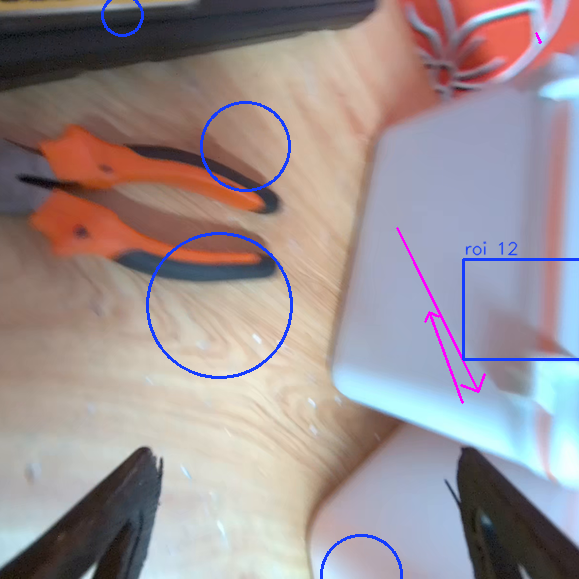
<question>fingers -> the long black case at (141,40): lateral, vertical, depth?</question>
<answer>left by 3 inches, up by 4 inches, forward by 4 inches</answer>
